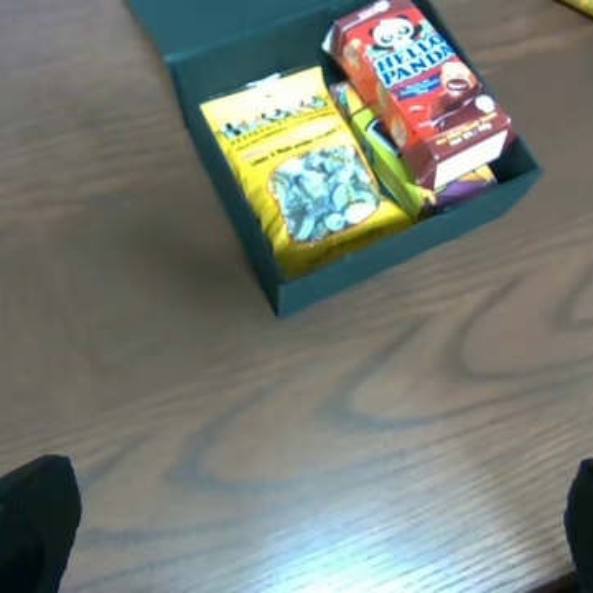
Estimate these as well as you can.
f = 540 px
Is the red carton at (443, 117) more or less of a hazard to an arm working on the left side of the view than to one on the right?
1: less 2: more
1: less
Suppose a toy car drives from the red carton at (443, 117) straight to the photo's right side. Does it have to cross the middle of the photo?
1: yes 2: no
2: no
